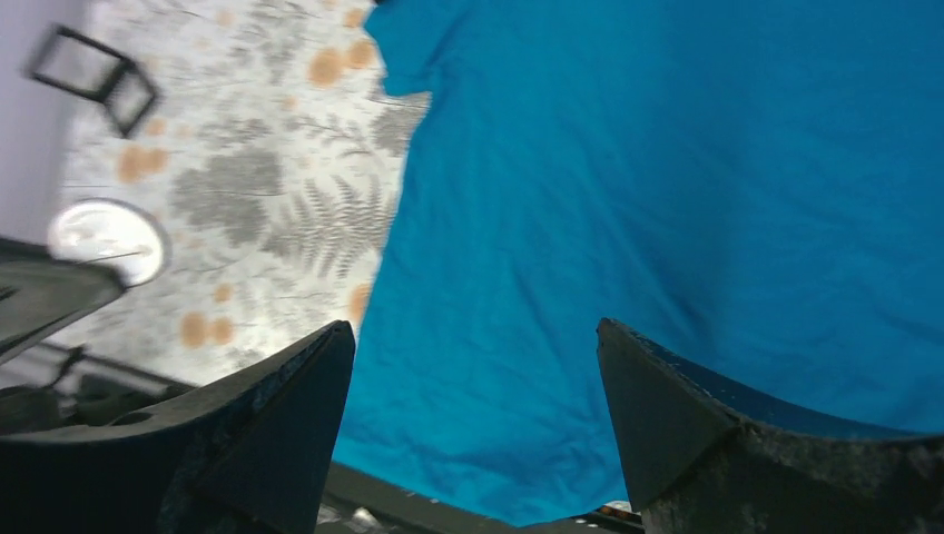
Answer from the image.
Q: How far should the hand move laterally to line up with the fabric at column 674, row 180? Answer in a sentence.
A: With respect to the gripper tips, the lateral displacement of the fabric at column 674, row 180 is 14.4 centimetres right.
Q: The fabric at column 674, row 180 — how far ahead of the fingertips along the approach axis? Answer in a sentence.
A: Only counting the approach direction, the fabric at column 674, row 180 is forward of the fingertip plane by 19.4 centimetres.
